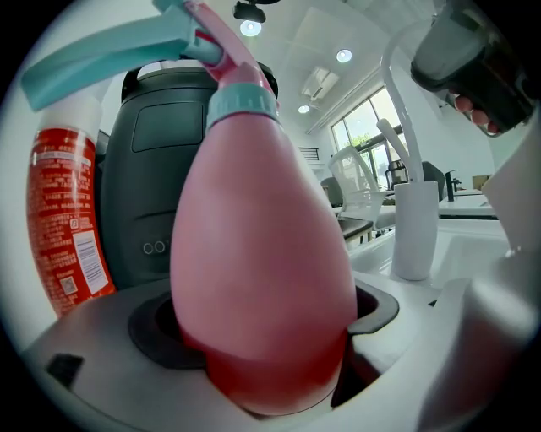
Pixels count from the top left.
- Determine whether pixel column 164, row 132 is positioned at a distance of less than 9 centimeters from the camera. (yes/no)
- No.
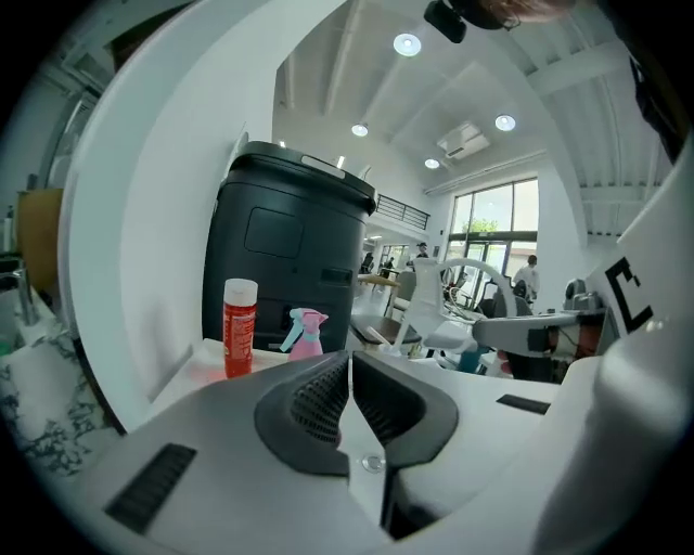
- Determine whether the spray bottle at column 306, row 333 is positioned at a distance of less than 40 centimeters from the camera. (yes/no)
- Yes.
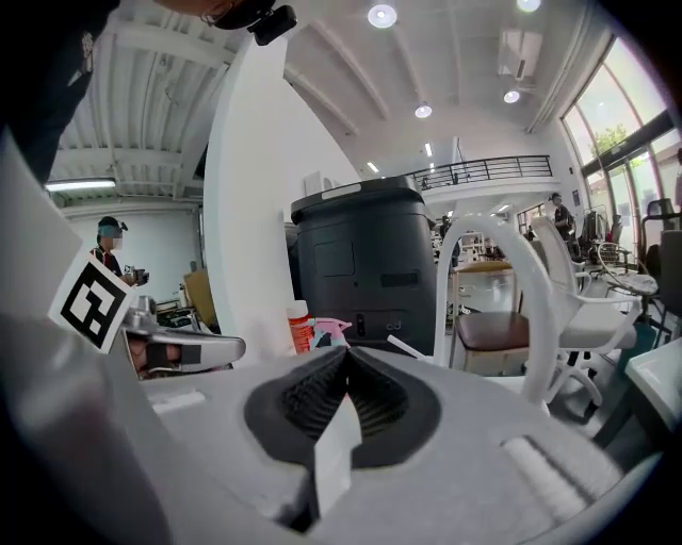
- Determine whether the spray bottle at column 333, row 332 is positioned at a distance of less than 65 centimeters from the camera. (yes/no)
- Yes.
